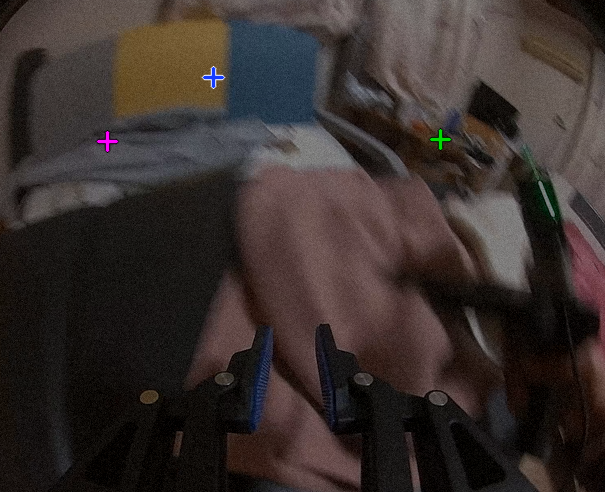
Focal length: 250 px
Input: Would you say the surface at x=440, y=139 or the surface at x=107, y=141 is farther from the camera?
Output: the surface at x=440, y=139
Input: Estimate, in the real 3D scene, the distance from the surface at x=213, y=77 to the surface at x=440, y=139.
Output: 1127 millimeters
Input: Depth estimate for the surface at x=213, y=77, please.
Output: 662 millimeters
